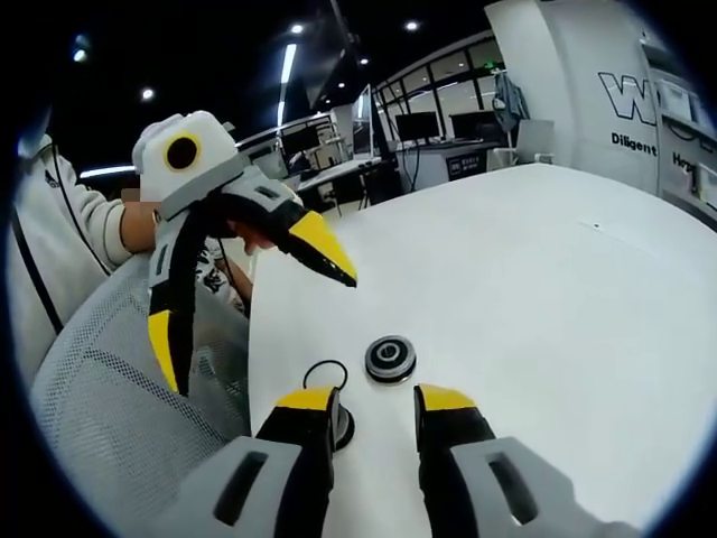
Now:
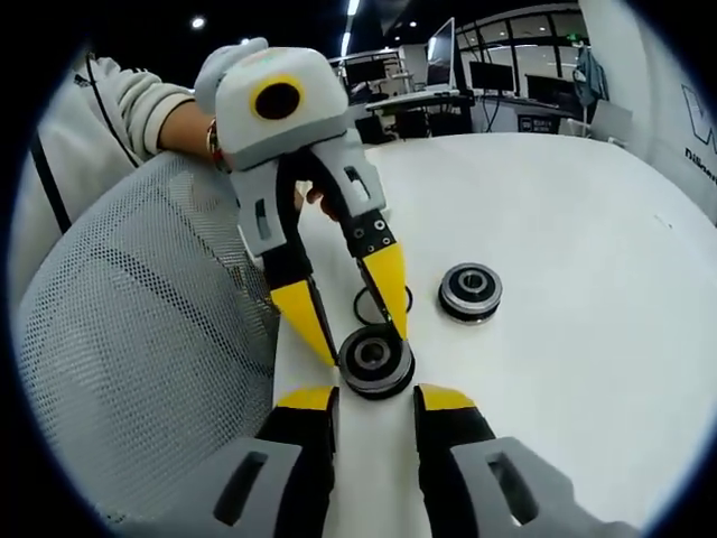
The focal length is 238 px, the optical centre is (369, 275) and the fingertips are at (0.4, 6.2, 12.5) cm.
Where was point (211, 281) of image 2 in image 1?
[189, 376]
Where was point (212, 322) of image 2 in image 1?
[195, 410]
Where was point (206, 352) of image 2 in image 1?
[195, 435]
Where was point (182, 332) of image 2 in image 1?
[173, 420]
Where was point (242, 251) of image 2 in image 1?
[208, 346]
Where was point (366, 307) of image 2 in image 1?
[314, 384]
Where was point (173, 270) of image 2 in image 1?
[157, 371]
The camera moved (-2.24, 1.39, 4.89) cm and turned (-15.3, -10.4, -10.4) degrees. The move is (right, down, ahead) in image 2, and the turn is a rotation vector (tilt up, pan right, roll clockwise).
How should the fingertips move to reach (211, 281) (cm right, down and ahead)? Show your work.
Same point in image 1: (189, 376)
Lens distortion: too large to triangulate
Estimated depth ≈ 19.0 cm
Right of the camera ≈ -15.1 cm
Down from the camera ≈ 0.6 cm
Offset = (right, down, depth) - fingertips = (-15.1, 0.6, 19.0) - (0.4, 6.2, 12.5) = (-15.5, -5.6, 6.5) cm
If I closed now, would that point be between the fingertips? no
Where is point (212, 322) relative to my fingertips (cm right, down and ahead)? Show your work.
Same point in image 1: (195, 410)
Lens distortion: too large to triangulate
Estimated depth ≈ 17.6 cm
Right of the camera ≈ -14.0 cm
Down from the camera ≈ 4.1 cm
Offset = (right, down, depth) - fingertips = (-14.0, 4.1, 17.6) - (0.4, 6.2, 12.5) = (-14.4, -2.1, 5.1) cm
If I closed now, would that point be between the fingertips? no
